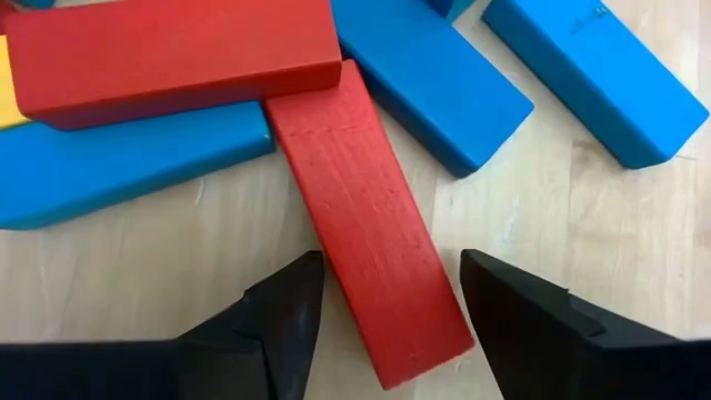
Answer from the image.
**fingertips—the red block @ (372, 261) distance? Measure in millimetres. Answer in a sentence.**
Right now, the red block @ (372, 261) is 12 millimetres from the gripper tips.

